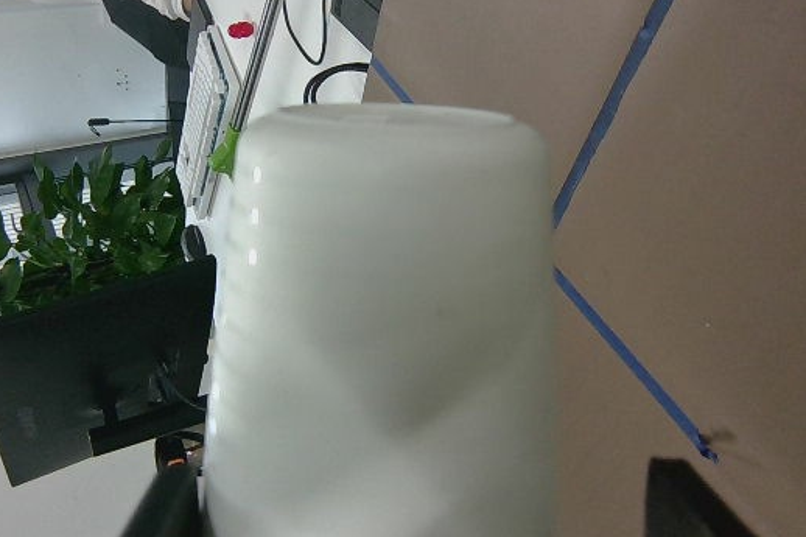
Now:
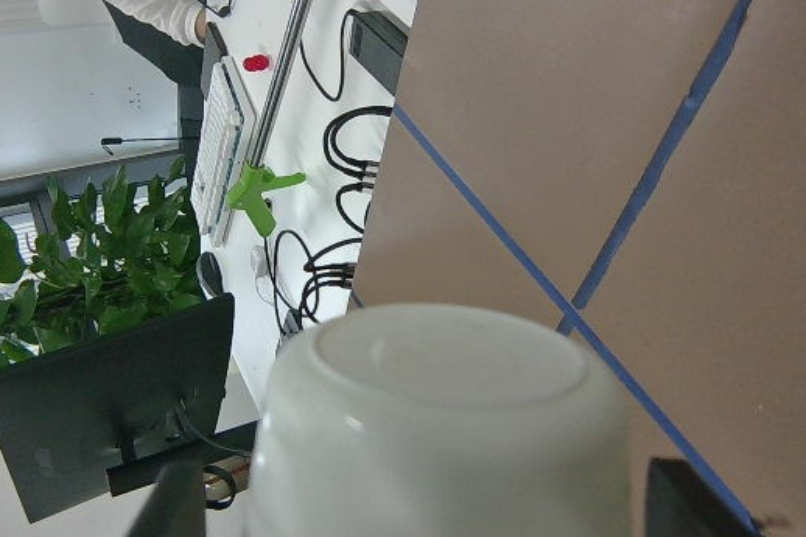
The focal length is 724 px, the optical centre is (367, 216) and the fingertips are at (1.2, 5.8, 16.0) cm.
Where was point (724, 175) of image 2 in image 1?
[676, 102]
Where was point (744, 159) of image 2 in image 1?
[693, 85]
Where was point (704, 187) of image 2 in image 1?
[657, 116]
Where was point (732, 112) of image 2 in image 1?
[682, 40]
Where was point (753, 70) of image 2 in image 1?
out of view
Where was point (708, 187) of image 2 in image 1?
[661, 116]
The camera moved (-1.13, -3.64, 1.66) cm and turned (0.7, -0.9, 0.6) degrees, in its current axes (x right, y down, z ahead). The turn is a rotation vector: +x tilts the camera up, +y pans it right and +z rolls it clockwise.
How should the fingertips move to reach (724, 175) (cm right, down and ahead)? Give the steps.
Same point in image 1: (676, 102)
Lens distortion: small
With the camera's turn undone = (676, 102) rotated by (-0.7, 0.9, -0.6) degrees = (688, 107)
Shift in y = 107 - 175 = -68 px
Pixels from centre = 107 - 216 = -109 px
Depth = (focal length * move down - pixels from centre * move ahead) / shift = (724 * (-3.64) - (-109) * 1.66) / (-68) = (-2635.36 - (-180.94)) / (-68) = -2454.42 / (-68) = 36.1 cm
Right of the camera = (x - centre x) * depth / focal length = (724 - 367) * 36.1 / 724 = 17.8 cm
Down from the camera = (y - centre y) * depth / focal length = (175 - 216) * 36.1 / 724 = -2.0 cm
Offset = (right, down, depth) - fingertips = (17.8, -2.0, 36.1) - (1.2, 5.8, 16.0) = (16.6, -7.8, 20.1) cm
If I closed now, would that point be between the fingertips? no
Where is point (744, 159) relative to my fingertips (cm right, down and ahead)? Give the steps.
Same point in image 1: (693, 85)
Lens distortion: small
With the camera's turn undone = (693, 85) rotated by (-0.7, 0.9, -0.6) degrees = (705, 90)
Shift in y = 90 - 159 = -69 px
Pixels from centre = 90 - 216 = -126 px
Depth = (focal length * move down - pixels from centre * move ahead) / shift = (724 * (-3.64) - (-126) * 1.66) / (-69) = (-2635.36 - (-209.16)) / (-69) = -2426.2 / (-69) = 35.2 cm
Right of the camera = (x - centre x) * depth / focal length = (744 - 367) * 35.2 / 724 = 18.3 cm
Down from the camera = (y - centre y) * depth / focal length = (159 - 216) * 35.2 / 724 = -2.8 cm
Offset = (right, down, depth) - fingertips = (18.3, -2.8, 35.2) - (1.2, 5.8, 16.0) = (17.1, -8.6, 19.2) cm
If I closed now, would that point be between the fingertips? no
